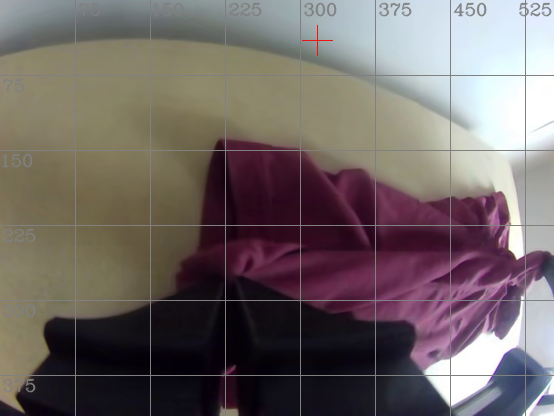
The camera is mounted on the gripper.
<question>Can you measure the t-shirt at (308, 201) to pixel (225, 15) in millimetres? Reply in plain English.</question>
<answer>Just about 241 millimeters.</answer>
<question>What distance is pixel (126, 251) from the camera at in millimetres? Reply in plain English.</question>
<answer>The depth is 135 millimeters.</answer>
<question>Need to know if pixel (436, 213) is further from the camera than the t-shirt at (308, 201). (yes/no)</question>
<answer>Yes.</answer>
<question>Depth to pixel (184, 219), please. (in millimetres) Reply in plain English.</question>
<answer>About 154 millimeters.</answer>
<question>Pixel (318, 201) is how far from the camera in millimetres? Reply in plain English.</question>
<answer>176 millimeters, roughly.</answer>
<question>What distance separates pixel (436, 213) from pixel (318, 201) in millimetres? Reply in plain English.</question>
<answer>~151 millimeters</answer>
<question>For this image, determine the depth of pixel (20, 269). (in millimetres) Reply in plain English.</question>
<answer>Roughly 100 millimeters from the viewpoint.</answer>
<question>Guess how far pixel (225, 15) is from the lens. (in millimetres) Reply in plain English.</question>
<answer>Depth: 245 millimeters.</answer>
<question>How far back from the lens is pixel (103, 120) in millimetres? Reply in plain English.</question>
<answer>Around 142 millimeters.</answer>
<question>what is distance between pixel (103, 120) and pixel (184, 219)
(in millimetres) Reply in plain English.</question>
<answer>roughly 88 millimeters</answer>
